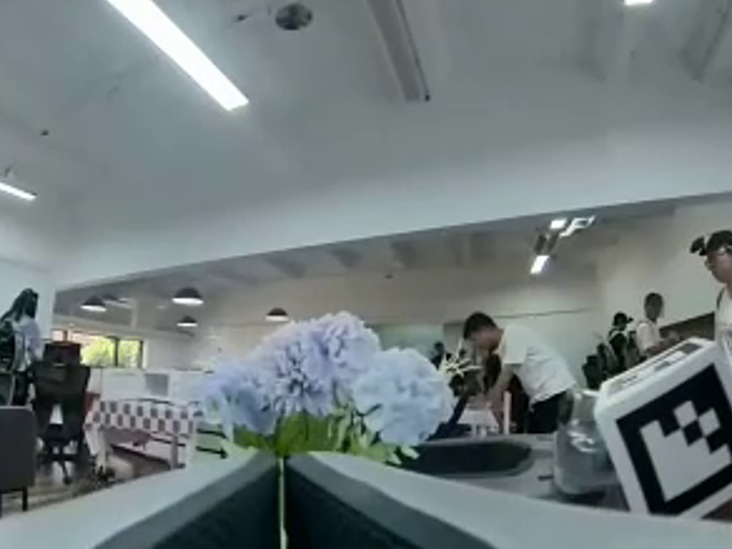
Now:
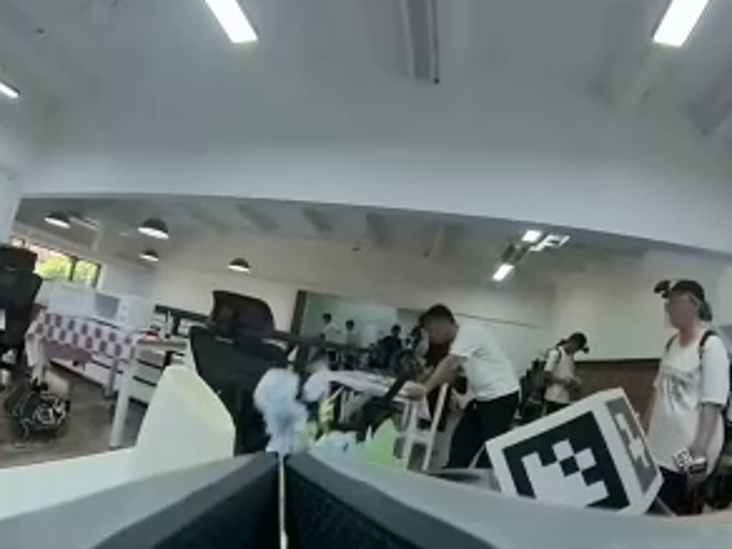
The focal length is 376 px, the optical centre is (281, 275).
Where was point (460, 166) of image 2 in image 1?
[470, 175]
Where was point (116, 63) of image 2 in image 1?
[121, 150]
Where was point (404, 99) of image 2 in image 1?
[400, 122]
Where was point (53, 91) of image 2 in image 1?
[68, 187]
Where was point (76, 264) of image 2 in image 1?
[118, 344]
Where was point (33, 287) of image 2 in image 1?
[83, 377]
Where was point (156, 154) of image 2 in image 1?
[176, 227]
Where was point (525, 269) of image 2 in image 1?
[560, 255]
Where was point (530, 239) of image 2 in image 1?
[557, 226]
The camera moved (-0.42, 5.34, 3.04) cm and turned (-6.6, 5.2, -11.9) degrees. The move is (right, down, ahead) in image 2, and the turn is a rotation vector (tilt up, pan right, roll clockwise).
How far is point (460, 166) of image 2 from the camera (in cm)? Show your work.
In image 1: (470, 175)
Lens distortion: too large to triangulate
Depth ≈ 292.2 cm
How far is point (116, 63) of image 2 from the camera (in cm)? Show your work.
In image 1: (121, 150)
Lens distortion: too large to triangulate
Depth ≈ 405.6 cm
